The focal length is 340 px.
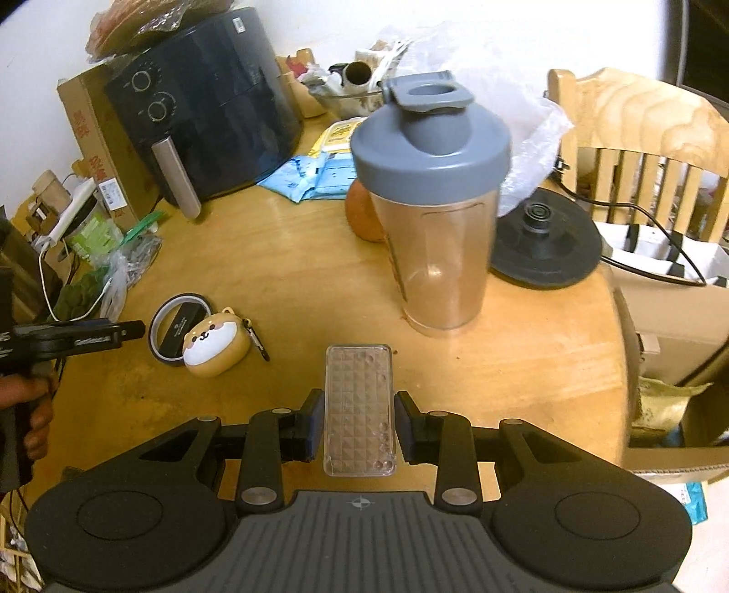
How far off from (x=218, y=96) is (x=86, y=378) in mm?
434

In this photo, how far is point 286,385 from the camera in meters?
0.29

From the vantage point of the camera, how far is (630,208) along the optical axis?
39.6cm

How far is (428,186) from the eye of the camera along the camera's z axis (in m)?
0.15

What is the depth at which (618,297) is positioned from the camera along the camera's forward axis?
268 millimetres

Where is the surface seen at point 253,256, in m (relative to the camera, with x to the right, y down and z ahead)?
(-0.132, -0.075, 0.404)

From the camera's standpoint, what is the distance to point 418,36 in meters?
0.46

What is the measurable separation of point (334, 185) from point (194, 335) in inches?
9.61

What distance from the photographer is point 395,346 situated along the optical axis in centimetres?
29.3

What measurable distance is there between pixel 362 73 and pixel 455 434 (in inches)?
15.79

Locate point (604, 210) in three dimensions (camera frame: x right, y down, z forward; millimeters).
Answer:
(377, -164, 410)

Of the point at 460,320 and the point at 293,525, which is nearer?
the point at 293,525

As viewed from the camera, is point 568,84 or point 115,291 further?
point 115,291

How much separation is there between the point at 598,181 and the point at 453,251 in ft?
1.25

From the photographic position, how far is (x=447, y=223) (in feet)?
0.57

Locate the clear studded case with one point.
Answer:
(359, 410)

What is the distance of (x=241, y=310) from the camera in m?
0.36

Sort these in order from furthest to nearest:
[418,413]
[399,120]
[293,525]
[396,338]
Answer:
[396,338]
[399,120]
[418,413]
[293,525]
